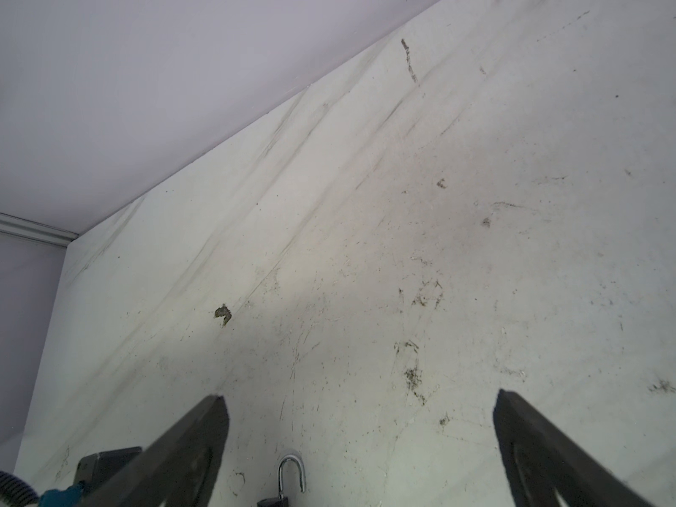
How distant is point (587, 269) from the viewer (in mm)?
195

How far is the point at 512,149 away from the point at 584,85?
2.87 inches

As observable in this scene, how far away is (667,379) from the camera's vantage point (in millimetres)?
163

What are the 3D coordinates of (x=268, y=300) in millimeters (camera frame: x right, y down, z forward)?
(-81, 51, 346)

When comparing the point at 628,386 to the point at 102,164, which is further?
the point at 102,164

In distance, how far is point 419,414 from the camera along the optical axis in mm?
230

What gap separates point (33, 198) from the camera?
61.4 centimetres

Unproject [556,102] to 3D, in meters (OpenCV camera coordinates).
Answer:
(0.192, -0.123, 0.233)

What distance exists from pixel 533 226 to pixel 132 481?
0.863 ft

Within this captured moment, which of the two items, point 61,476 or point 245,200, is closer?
point 245,200

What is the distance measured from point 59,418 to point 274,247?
1.626ft

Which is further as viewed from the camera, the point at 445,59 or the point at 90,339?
the point at 90,339

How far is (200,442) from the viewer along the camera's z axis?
0.085m

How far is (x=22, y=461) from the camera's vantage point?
1.785 ft

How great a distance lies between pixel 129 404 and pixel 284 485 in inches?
11.33

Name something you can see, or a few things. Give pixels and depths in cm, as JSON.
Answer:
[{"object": "shackle", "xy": [293, 474], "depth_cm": 27.4}]

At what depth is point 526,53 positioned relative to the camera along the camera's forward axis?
25.7 centimetres

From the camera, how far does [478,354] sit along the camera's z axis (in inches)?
8.62
